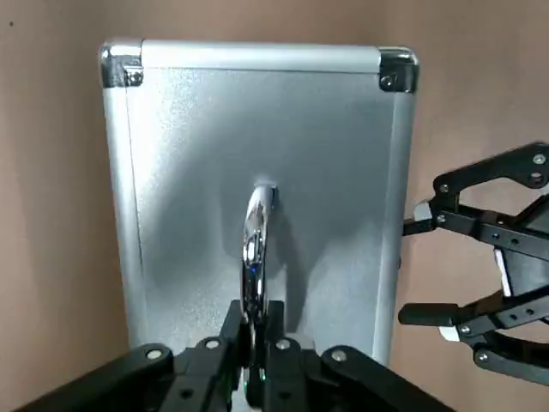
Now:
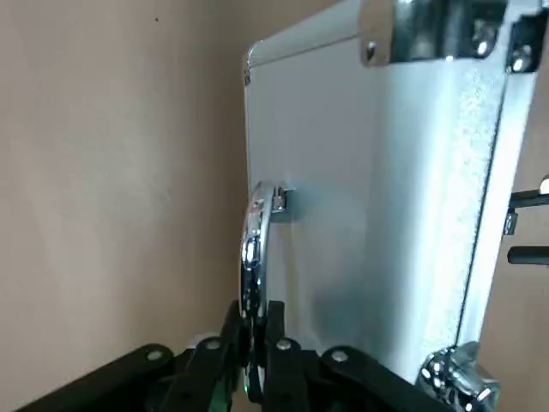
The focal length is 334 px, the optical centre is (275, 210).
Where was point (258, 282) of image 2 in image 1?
moved
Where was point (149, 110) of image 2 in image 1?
[4, 125]
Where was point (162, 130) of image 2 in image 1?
[21, 149]
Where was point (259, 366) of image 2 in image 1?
moved
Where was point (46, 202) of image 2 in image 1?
out of view
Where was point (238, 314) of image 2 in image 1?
on the gripper
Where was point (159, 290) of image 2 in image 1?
[19, 339]
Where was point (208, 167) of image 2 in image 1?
[76, 193]
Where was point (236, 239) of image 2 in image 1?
[113, 276]
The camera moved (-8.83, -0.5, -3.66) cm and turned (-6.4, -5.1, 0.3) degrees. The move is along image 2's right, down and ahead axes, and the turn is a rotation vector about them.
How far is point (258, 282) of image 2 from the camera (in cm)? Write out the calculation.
In image 1: it moved, so can't triangulate
Estimated depth ≈ 13.0 cm
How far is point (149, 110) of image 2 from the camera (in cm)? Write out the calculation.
In image 1: (4, 125)
Lens distortion: small
Without the rotation = (4, 125) rotated by (6.4, 5.1, -0.3) degrees = (42, 92)
Parallax in x = 42 − 149 = -107 px
Pixels from centre = 42 − 275 = -233 px
Depth = (focal length × move right − pixels from centre × move ahead) ÷ parallax = (334 × (-8.83) − (-233) × (-3.66)) ÷ (-107) = (-2949.22 − 852.78) ÷ (-107) = -3802 ÷ (-107) = 35.5 cm
